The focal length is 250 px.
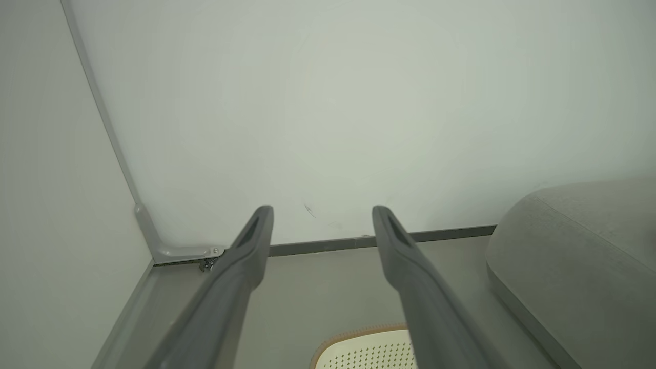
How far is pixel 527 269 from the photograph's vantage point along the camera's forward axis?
570 millimetres

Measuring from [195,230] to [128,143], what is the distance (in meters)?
0.323

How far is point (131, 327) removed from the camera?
0.647m

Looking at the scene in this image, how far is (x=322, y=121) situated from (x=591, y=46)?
82.5cm

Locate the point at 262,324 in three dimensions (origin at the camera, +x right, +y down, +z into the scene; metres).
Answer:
(-0.181, 0.355, 0.676)

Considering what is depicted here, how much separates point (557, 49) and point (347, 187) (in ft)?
2.398

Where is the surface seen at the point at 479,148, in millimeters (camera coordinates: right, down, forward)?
(497, -154, 806)

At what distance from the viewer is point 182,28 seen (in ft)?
1.868

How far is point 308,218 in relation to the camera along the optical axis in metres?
0.861

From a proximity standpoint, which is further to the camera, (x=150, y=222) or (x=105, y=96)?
(x=150, y=222)

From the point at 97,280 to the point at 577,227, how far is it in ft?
3.450

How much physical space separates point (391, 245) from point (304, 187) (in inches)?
28.62

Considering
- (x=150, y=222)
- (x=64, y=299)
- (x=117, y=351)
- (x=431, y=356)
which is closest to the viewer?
(x=431, y=356)

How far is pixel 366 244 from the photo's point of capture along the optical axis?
94.5 centimetres

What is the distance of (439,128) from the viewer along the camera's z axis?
75.7cm

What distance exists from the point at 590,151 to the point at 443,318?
1.247m

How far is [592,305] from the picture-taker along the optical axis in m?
0.431

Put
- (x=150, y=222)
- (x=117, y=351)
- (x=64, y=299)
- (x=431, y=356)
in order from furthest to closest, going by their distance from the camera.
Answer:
(x=150, y=222) > (x=117, y=351) > (x=64, y=299) > (x=431, y=356)

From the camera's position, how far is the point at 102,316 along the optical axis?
54.8 cm

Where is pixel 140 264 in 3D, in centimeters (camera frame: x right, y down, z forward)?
(-55.5, 20.5, 71.7)

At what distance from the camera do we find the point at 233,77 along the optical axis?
63.2 cm

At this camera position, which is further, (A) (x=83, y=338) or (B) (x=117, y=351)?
(B) (x=117, y=351)

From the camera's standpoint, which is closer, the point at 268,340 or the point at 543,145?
the point at 268,340
